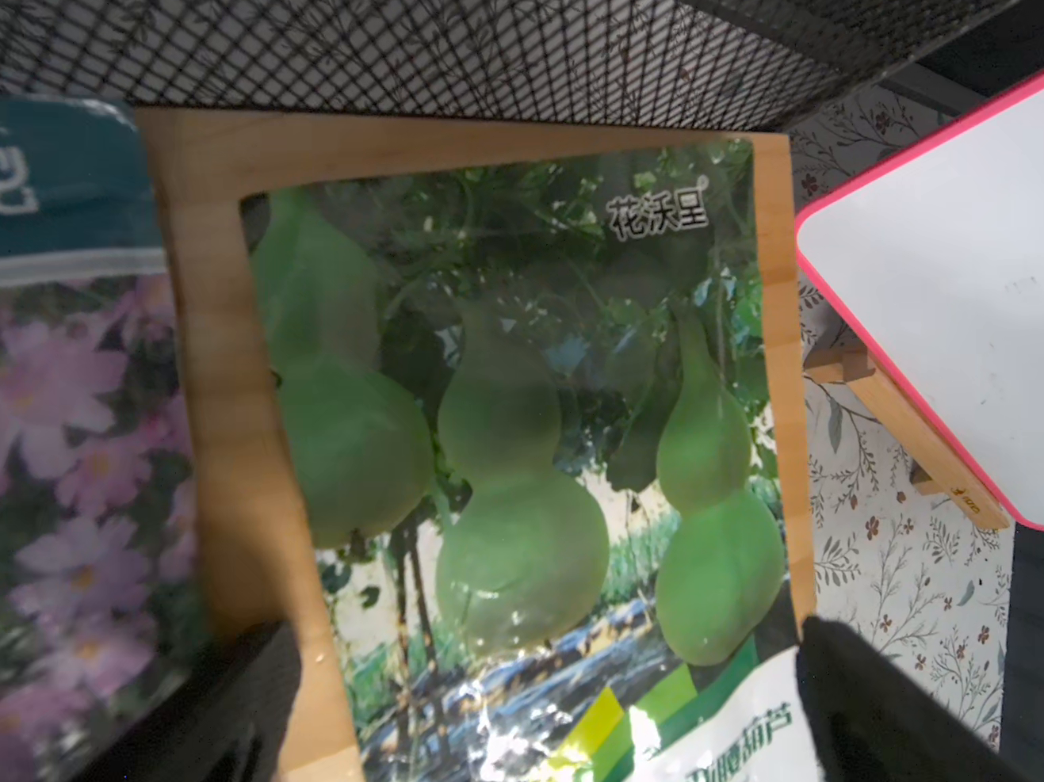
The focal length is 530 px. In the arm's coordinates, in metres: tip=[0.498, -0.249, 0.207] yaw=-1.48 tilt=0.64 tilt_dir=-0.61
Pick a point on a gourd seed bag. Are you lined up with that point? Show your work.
Gourd seed bag: at (522, 406)
Spot straight below the gripper: (495, 595)
Error right in the image ≈ 0.007 m
Error up in the image ≈ 0.039 m
Image right, in the arm's axes = (cos(yaw), sin(yaw)) = (cos(-1.48), sin(-1.48)) = (0.091, -0.996)
Image up, in the arm's axes = (-sin(yaw), cos(yaw)) = (0.996, 0.091)
Move = error right × image right + error up × image up = 0.007 × (0.091, -0.996) + 0.039 × (0.996, 0.091) = (0.039, -0.003) m
Goal = tip + move = (0.498, -0.249) + (0.039, -0.003) = (0.537, -0.252) m
Distance to move = √(0.039² + (-0.003)²) = 0.039 m
Lined up (within 0.02 m)? 0.039 ≥ 0.02, so no
